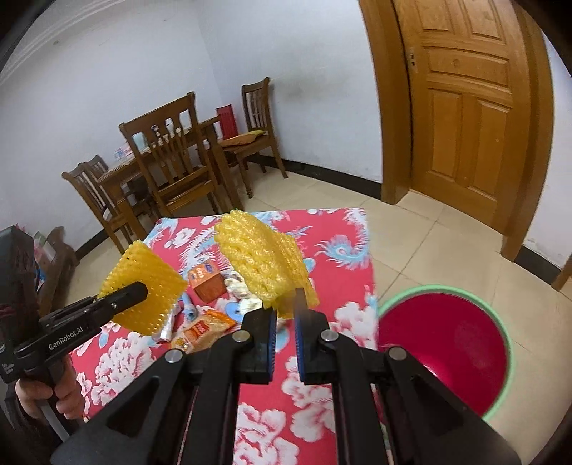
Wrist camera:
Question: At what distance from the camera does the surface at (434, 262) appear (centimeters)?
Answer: 90.0

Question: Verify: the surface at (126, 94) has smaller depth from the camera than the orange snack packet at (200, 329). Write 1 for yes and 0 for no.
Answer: 0

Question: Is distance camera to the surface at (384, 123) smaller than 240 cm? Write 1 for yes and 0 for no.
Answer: 1

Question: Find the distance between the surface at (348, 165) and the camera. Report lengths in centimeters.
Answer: 146.0

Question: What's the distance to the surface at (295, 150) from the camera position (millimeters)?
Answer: 1809

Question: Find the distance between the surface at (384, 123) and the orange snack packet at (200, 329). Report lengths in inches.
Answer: 50.4

